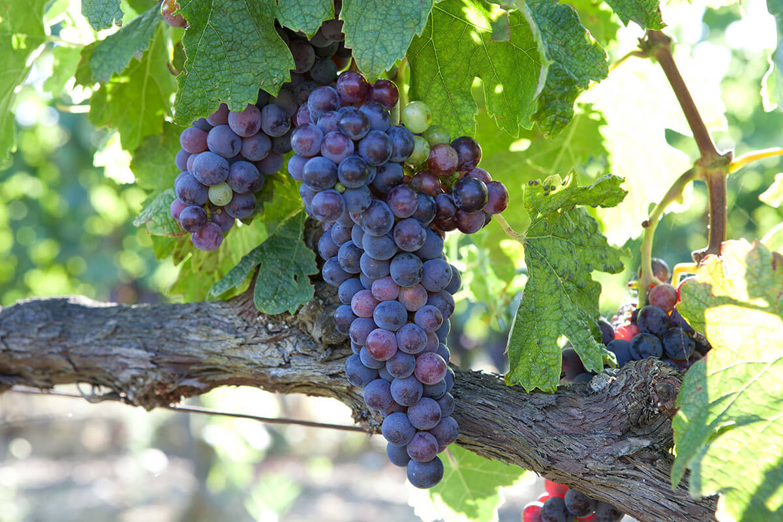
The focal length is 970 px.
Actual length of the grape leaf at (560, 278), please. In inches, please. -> 3.7 inches
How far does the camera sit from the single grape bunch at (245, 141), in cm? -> 39.7 centimetres
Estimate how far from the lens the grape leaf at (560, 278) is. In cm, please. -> 41.4 centimetres
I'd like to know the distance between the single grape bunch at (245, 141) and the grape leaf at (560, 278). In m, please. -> 0.145 metres
